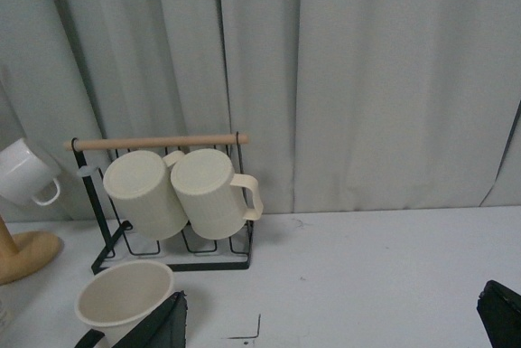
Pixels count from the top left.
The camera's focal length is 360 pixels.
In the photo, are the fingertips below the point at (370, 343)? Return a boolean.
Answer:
false
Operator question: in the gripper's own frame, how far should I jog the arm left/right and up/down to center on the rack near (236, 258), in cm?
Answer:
8.7 centimeters left, 25.0 centimeters down
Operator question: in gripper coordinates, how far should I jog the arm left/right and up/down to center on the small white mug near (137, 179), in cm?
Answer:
18.5 centimeters left, 10.4 centimeters down
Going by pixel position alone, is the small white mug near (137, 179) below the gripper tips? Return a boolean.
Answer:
false
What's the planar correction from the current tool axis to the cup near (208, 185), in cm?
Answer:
10.2 centimeters left, 10.9 centimeters down
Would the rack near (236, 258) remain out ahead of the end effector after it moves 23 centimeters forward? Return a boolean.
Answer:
true
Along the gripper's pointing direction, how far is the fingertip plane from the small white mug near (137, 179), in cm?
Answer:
about 30.3 centimeters
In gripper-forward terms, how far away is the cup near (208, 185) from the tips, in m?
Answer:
about 0.295 meters
